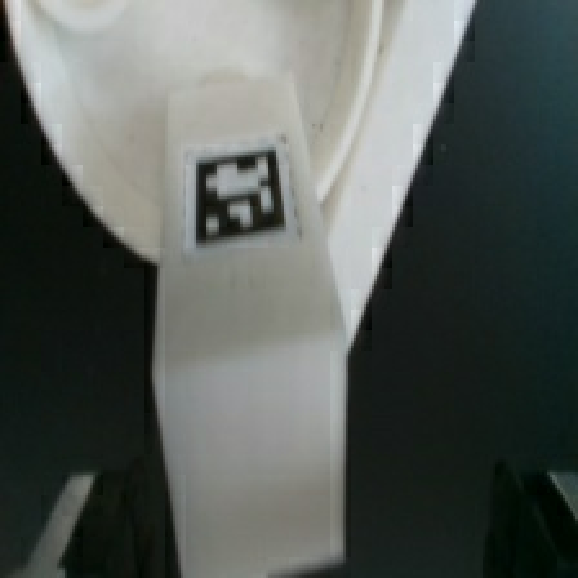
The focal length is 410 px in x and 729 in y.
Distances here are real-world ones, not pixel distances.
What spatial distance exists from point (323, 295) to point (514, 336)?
16.3 cm

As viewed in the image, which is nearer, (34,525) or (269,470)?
(269,470)

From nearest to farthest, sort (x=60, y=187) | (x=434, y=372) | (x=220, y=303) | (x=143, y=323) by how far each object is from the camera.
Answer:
1. (x=220, y=303)
2. (x=60, y=187)
3. (x=143, y=323)
4. (x=434, y=372)

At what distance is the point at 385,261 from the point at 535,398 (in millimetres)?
103

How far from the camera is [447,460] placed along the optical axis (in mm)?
220

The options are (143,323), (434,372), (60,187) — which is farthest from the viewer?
(434,372)

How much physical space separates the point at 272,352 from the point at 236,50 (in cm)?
8.6

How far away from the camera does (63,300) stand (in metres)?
0.163

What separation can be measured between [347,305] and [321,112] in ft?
0.132

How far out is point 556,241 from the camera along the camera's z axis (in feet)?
0.630

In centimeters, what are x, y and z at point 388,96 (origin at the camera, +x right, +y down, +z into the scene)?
(3.0, -3.4, 13.0)

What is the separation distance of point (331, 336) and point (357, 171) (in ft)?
0.222

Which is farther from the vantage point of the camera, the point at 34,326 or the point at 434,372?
the point at 434,372

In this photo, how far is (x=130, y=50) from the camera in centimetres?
13.4

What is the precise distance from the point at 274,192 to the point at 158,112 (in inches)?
2.47

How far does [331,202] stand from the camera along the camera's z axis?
0.460ft

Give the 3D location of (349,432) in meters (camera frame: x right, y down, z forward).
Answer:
(0.028, 0.042, 0.204)

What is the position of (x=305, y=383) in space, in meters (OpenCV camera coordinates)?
(0.002, 0.011, 0.077)

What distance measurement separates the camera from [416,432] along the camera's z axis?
0.692 feet

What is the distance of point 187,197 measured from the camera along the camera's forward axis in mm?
99

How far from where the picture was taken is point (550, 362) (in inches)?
8.36

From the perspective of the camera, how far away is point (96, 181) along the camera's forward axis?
13.0 cm

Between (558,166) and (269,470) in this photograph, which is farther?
(558,166)
